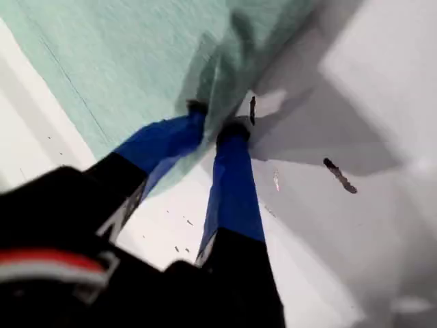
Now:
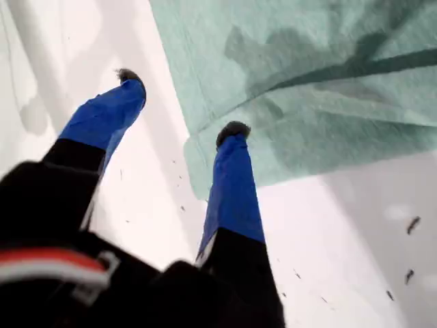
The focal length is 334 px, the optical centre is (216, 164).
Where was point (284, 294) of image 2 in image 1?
hidden
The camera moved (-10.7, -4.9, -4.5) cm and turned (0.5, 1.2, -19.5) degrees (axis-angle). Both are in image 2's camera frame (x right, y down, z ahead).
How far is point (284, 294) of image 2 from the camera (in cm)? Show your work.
Same point in image 1: hidden, so can't triangulate
Depth ≈ 26.5 cm
